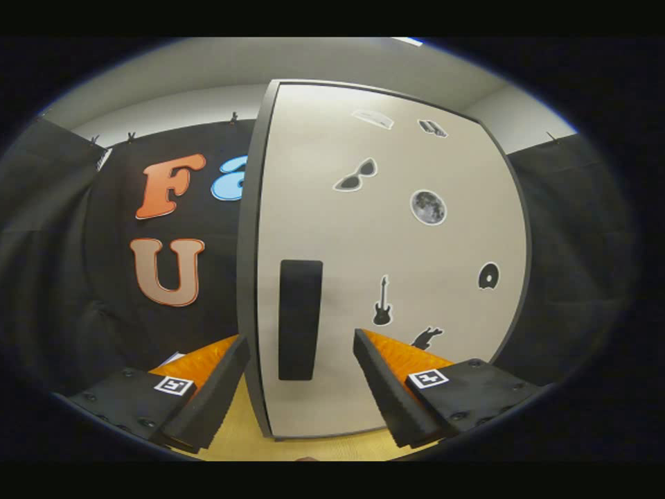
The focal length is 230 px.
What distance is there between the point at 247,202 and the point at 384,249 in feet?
0.481

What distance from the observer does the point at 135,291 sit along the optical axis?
2.044ft

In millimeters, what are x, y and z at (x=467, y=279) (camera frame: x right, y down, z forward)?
(174, 41, 249)

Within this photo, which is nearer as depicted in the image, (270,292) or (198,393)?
(198,393)

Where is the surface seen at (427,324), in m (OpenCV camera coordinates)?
(0.113, 0.096, 0.235)

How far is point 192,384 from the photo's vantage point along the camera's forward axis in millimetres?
63

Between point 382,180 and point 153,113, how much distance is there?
5.536 ft

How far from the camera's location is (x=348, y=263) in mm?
221

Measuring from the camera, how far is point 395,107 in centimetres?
25.5

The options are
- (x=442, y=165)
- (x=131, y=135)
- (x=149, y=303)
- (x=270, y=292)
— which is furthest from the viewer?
(x=131, y=135)

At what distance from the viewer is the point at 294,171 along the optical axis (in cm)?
21.8

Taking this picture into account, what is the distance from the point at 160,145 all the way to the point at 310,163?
107.7 centimetres

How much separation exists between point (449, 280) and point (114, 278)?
107.8 centimetres

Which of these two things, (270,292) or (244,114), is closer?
(270,292)

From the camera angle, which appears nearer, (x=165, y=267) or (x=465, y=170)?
(x=465, y=170)

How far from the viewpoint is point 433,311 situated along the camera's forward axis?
0.780 ft

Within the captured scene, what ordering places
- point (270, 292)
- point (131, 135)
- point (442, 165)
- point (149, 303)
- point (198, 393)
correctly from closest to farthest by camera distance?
point (198, 393) < point (270, 292) < point (442, 165) < point (149, 303) < point (131, 135)

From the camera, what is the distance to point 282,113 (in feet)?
0.734

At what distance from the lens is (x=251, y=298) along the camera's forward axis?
20.0 centimetres

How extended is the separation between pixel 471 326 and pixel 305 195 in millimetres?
286

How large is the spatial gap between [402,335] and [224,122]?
3.882 ft

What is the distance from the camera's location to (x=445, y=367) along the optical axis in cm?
8.2

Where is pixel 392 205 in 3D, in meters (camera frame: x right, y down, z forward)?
(0.065, -0.054, 0.234)
